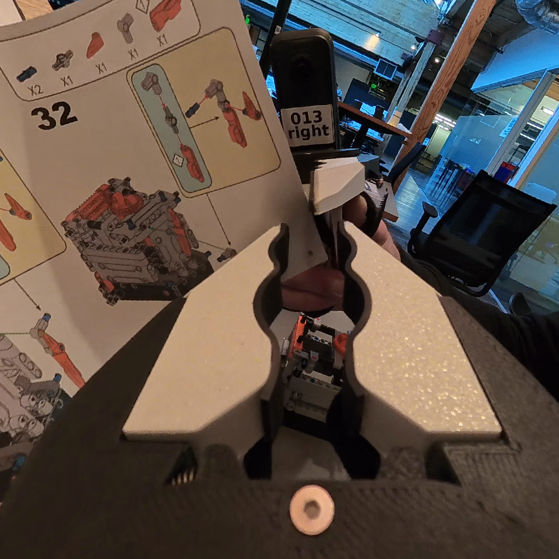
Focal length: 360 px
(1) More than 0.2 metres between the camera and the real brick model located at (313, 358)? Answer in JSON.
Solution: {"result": true}
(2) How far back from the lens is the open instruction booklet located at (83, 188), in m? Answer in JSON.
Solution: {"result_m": 0.14}
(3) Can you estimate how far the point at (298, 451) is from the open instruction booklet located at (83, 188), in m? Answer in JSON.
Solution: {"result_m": 0.31}
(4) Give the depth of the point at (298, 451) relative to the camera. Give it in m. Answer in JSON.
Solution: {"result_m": 0.35}
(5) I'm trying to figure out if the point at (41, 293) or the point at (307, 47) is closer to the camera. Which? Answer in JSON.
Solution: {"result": "point at (41, 293)"}
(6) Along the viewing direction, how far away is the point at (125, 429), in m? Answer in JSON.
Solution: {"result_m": 0.07}
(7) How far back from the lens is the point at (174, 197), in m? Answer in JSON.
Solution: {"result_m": 0.14}
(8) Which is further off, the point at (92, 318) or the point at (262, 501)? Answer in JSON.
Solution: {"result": "point at (92, 318)"}
